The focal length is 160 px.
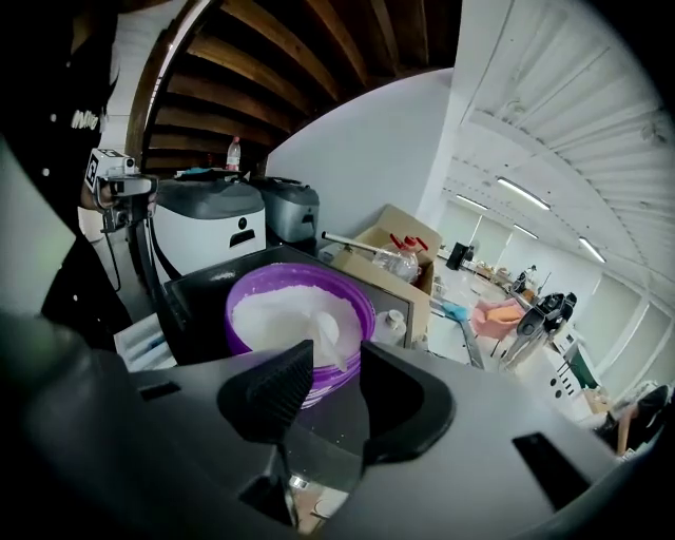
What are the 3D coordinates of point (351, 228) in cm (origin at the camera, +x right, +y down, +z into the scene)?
(13.1, -35.2, 149.5)

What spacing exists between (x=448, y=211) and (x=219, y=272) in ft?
21.010

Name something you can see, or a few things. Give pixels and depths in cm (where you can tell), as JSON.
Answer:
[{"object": "white washing machine", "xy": [206, 228], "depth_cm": 47.1}, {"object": "white scoop", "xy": [325, 329]}, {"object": "detergent drawer", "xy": [143, 340]}]

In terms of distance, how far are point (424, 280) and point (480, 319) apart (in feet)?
6.074

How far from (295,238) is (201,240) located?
76.9cm

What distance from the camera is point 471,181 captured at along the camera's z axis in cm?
299.5

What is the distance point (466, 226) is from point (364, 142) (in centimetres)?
563.7

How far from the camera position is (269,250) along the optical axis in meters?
0.612

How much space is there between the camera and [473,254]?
4.886m

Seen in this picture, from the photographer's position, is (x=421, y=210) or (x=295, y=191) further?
(x=421, y=210)

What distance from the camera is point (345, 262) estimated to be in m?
0.776

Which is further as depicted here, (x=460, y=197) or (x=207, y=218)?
(x=460, y=197)

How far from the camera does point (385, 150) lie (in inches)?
44.64

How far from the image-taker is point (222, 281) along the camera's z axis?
38.4 cm

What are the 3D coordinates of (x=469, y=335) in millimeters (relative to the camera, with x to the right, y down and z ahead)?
(885, 477, 838)

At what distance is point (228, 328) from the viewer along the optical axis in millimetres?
124

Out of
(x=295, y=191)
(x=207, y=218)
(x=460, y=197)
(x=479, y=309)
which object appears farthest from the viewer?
(x=460, y=197)

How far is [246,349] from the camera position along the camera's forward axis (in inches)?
4.82
